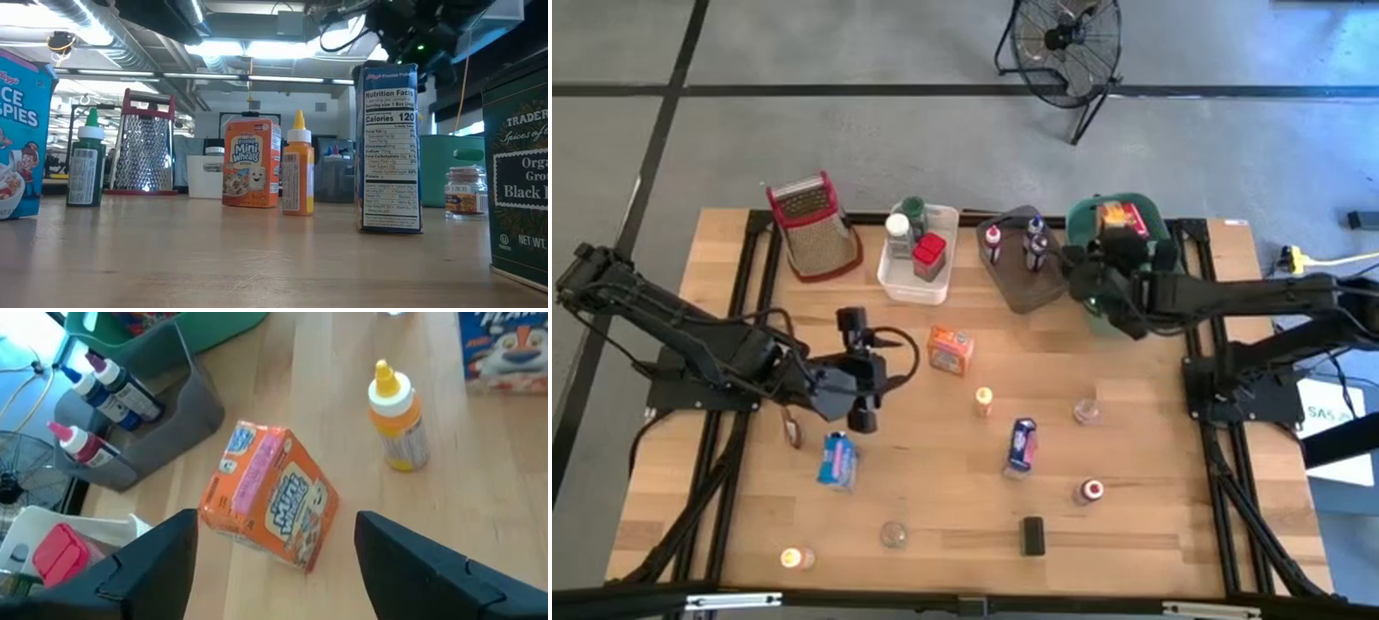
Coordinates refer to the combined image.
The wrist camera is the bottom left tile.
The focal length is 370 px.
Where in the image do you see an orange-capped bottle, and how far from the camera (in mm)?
(398,417), 258 mm

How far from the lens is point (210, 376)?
48.7 centimetres

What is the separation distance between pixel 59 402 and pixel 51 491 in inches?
52.32

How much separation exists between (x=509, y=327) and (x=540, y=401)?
0.08m

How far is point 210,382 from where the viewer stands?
456 millimetres

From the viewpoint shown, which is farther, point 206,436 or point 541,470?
point 206,436

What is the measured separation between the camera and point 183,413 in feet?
1.28

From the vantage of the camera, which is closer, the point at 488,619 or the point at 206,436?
the point at 488,619

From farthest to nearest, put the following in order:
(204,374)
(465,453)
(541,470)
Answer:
1. (204,374)
2. (465,453)
3. (541,470)

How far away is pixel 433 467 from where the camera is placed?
12.47 inches

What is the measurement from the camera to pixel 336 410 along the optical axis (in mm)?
381

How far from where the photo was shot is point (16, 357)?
9.669ft

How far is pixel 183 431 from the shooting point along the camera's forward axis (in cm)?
41.0

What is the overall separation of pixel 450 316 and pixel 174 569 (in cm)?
39.2

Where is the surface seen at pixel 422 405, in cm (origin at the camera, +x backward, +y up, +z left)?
(-34.6, 5.5, -13.2)

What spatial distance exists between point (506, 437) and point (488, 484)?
0.139ft

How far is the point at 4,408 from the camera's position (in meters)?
2.62

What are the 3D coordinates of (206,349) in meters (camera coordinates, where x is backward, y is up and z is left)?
(-0.512, 0.162, 0.094)
